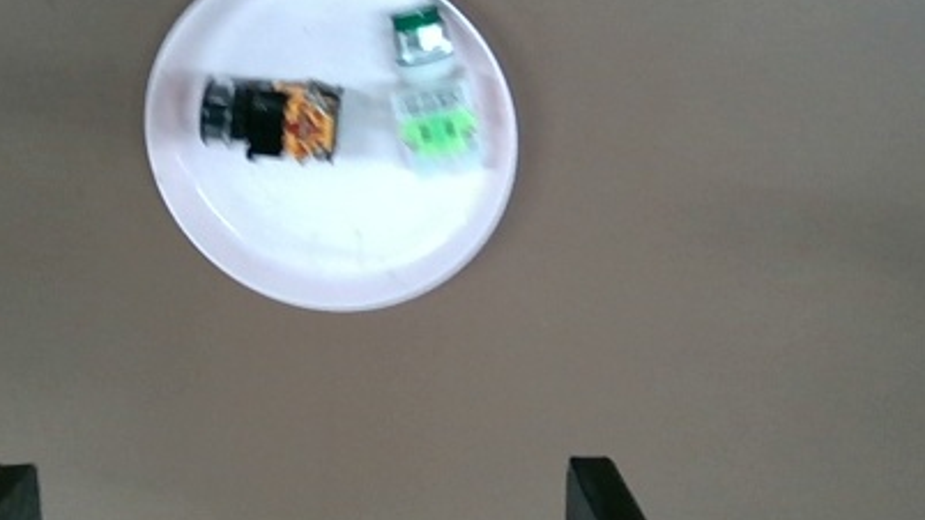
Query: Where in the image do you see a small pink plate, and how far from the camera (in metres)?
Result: [314, 272], 0.48 metres
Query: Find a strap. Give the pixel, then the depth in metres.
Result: I don't see any strap in this image.
